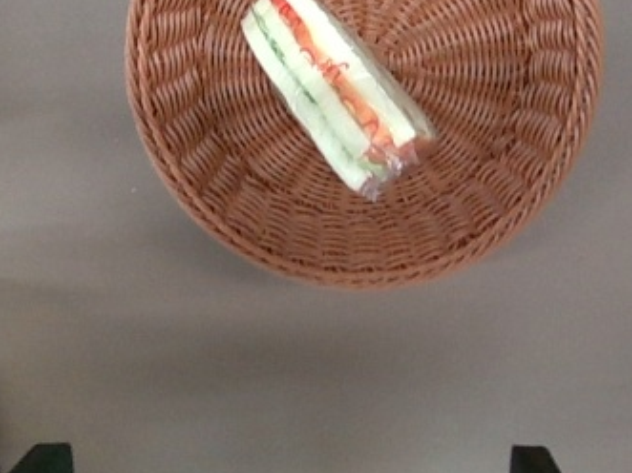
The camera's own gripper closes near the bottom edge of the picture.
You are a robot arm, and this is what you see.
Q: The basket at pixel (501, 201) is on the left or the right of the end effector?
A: Right
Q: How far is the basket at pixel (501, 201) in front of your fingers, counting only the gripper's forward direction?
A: Approximately 34.4 centimeters
